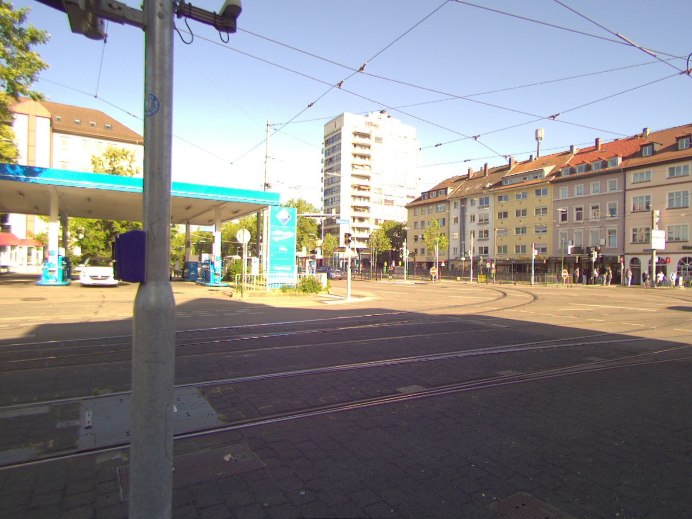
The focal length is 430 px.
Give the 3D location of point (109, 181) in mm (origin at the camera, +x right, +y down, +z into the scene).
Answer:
(-11130, -3535, 19859)

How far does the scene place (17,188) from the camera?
2122cm

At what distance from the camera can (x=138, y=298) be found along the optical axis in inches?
593

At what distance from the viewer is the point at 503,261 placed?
75.0 metres

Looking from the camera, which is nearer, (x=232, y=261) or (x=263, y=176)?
(x=263, y=176)

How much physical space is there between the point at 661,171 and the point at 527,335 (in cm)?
5654

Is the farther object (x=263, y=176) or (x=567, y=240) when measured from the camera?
(x=567, y=240)

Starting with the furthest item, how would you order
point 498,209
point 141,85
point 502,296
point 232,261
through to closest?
point 498,209 → point 232,261 → point 502,296 → point 141,85

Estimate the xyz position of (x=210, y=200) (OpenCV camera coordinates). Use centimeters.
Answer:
(-773, -327, 2427)

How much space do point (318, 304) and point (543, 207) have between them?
59.9 metres

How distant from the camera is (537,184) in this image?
65890 mm

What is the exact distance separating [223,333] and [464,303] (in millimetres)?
9630

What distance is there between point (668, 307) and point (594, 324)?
702 cm

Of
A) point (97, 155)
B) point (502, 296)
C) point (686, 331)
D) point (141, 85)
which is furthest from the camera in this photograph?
point (97, 155)

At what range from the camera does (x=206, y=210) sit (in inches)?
1160

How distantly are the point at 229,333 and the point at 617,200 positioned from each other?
61.5 metres

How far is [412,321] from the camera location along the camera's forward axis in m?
10.0

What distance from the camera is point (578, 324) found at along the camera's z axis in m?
10.2

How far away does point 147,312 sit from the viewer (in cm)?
1210

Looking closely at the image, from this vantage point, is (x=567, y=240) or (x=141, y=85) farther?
(x=567, y=240)

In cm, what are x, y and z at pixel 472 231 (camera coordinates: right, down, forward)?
(2264, -487, 7661)

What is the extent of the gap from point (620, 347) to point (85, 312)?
13472 millimetres

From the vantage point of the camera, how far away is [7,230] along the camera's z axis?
4525 centimetres
